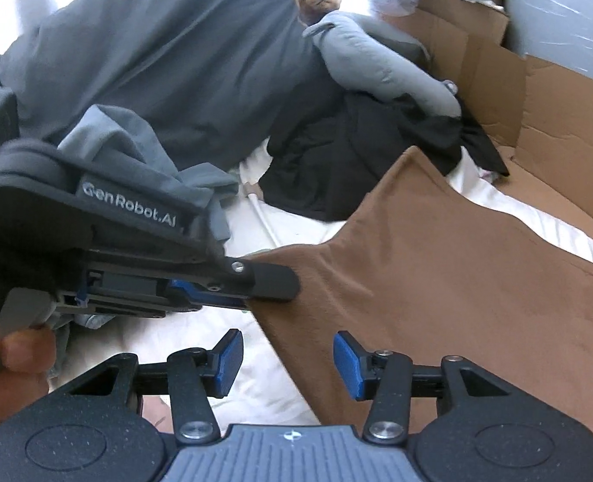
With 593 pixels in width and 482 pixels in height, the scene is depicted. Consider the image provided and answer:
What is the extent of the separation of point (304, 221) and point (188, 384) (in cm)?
32.6

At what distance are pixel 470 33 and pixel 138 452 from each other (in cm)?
67.3

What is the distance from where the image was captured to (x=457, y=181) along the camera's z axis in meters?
0.384

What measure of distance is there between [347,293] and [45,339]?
246mm

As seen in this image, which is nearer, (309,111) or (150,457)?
(150,457)

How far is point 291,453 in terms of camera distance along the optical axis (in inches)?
1.87

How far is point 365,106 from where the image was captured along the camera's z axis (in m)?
0.421

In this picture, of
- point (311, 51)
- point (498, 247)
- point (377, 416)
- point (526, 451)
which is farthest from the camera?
point (311, 51)

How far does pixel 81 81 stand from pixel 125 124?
0.138 m

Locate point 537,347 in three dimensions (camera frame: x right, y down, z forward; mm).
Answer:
(236, 100, 238)

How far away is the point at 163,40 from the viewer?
38.5cm

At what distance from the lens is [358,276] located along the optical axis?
1.010 ft

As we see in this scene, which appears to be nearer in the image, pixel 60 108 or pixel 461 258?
pixel 461 258

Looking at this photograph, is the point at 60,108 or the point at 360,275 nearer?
the point at 360,275

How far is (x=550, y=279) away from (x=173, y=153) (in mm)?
528

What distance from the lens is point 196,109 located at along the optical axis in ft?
1.484

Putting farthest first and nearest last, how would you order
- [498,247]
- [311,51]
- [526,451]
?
[311,51], [498,247], [526,451]

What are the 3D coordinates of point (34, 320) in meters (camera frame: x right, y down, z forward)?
(-0.120, 0.034, 0.109)

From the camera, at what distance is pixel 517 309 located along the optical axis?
0.876ft

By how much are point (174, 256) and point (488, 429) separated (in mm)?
119

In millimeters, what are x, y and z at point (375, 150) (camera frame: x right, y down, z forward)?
(99, -115, 389)

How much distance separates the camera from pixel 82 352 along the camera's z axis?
1.021 ft

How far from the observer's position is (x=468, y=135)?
476 mm
